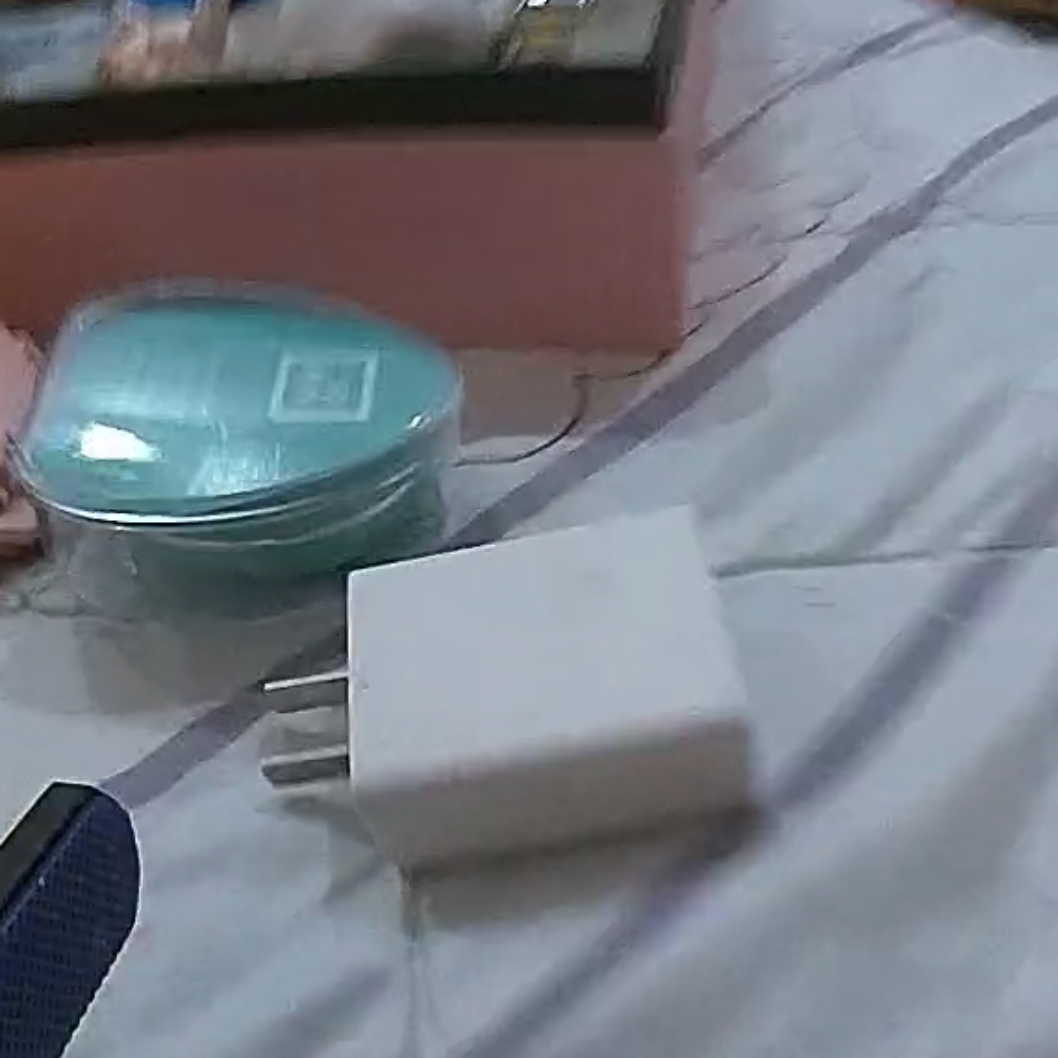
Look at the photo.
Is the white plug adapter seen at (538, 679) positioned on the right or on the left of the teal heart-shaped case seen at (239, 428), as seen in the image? right
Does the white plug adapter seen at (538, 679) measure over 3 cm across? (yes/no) yes
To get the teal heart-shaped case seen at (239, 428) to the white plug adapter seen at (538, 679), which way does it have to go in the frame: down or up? down
